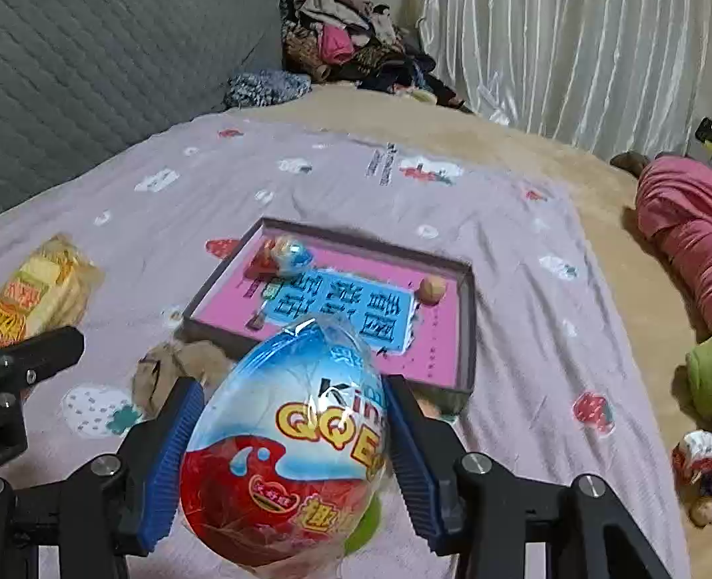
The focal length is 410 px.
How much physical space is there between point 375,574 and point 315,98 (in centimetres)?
148.2

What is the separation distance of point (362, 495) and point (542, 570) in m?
0.282

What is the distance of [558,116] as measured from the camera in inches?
91.60

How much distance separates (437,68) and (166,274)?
2.370 m

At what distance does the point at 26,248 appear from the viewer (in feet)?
1.463

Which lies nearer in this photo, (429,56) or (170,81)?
(170,81)

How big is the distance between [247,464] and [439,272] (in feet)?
1.670

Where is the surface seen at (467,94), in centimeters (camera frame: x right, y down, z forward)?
(72.5, -118.5, 226.7)

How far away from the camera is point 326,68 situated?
5.486ft

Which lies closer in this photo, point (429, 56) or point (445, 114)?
point (445, 114)

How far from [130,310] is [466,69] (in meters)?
2.467

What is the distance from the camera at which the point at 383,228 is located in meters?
0.634

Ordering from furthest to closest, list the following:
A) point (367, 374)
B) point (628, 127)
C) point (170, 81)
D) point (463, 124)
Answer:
1. point (628, 127)
2. point (463, 124)
3. point (170, 81)
4. point (367, 374)

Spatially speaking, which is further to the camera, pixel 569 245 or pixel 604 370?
pixel 569 245

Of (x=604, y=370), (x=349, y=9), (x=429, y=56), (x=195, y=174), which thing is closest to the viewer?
(x=604, y=370)

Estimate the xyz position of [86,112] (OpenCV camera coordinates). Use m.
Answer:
(-0.582, -0.397, 0.697)

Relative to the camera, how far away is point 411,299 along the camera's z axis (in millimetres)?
520

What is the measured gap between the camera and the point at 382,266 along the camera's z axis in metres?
0.567

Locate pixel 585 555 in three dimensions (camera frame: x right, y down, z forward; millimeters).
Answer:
(42, 46, 52)

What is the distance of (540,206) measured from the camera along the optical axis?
823mm

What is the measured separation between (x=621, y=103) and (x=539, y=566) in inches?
117.30

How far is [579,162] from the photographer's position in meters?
1.306

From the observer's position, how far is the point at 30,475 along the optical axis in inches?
9.18
